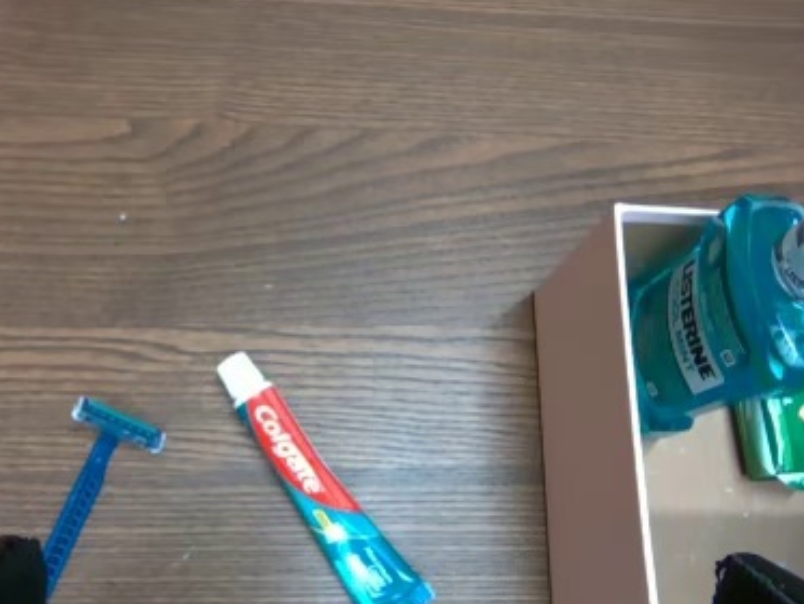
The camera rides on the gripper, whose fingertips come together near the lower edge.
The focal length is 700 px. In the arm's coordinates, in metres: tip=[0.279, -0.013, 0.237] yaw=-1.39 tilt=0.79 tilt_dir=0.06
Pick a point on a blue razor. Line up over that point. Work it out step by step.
Blue razor: at (121, 428)
Spot straight below the gripper: (307, 571)
Offset right in the image ≈ -0.087 m
Offset up in the image ≈ 0.061 m
Image right, in the arm's axes = (cos(yaw), sin(yaw)) = (cos(-1.39), sin(-1.39)) = (0.180, -0.984)
Image up, in the arm's axes = (-sin(yaw), cos(yaw)) = (0.984, 0.180)
Move = offset right × image right + offset up × image up = -0.087 × (0.180, -0.984) + 0.061 × (0.984, 0.180) = (0.044, 0.097) m
New position = tip + move = (0.279, -0.013) + (0.044, 0.097) = (0.323, 0.084) m
Length of the move = √(0.044² + 0.097²) = 0.107 m
Lined up before the move (within 0.02 m)? 0.107 ≥ 0.02, so no
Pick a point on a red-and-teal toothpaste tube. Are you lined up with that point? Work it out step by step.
Red-and-teal toothpaste tube: at (384, 585)
Spot straight below the gripper: (307, 571)
Offset right in the image ≈ 0.035 m
Offset up in the image ≈ -0.005 m
Image right, in the arm's axes = (cos(yaw), sin(yaw)) = (cos(-1.39), sin(-1.39)) = (0.180, -0.984)
Image up, in the arm's axes = (-sin(yaw), cos(yaw)) = (0.984, 0.180)
Move = offset right × image right + offset up × image up = 0.035 × (0.180, -0.984) + (-0.005) × (0.984, 0.180) = (0.001, -0.035) m
New position = tip + move = (0.279, -0.013) + (0.001, -0.035) = (0.280, -0.048) m
Length of the move = √(0.001² + (-0.035)²) = 0.035 m
Lined up (within 0.02 m)? 0.035 ≥ 0.02, so no
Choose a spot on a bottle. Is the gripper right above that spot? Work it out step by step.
Bottle: at (740, 307)
Spot straight below the gripper: (307, 571)
Offset right in the image ≈ 0.146 m
Offset up in the image ≈ 0.090 m
Image right, in the arm's axes = (cos(yaw), sin(yaw)) = (cos(-1.39), sin(-1.39)) = (0.180, -0.984)
Image up, in the arm's axes = (-sin(yaw), cos(yaw)) = (0.984, 0.180)
Move = offset right × image right + offset up × image up = 0.146 × (0.180, -0.984) + 0.090 × (0.984, 0.180) = (0.115, -0.127) m
New position = tip + move = (0.279, -0.013) + (0.115, -0.127) = (0.394, -0.140) m
Length of the move = √(0.115² + (-0.127)²) = 0.171 m
Lined up (within 0.02 m)? 0.171 ≥ 0.02, so no
